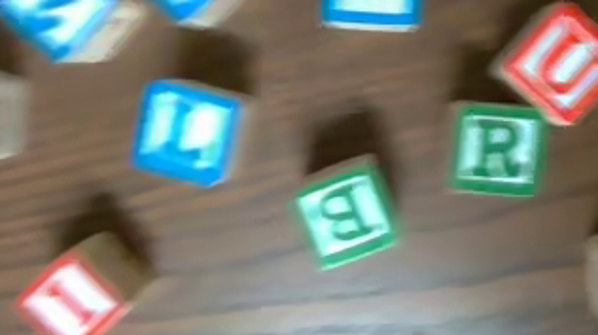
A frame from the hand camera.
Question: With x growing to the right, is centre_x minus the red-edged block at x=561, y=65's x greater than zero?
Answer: no

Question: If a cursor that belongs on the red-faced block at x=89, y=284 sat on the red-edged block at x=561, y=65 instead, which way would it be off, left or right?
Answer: right

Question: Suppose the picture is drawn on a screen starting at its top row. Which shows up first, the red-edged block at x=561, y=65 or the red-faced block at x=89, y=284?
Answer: the red-edged block

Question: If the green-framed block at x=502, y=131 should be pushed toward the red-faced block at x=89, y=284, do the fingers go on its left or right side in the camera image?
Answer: right

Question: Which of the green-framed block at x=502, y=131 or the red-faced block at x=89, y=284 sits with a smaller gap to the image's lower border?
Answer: the red-faced block

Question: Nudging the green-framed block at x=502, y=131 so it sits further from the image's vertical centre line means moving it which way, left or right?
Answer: right

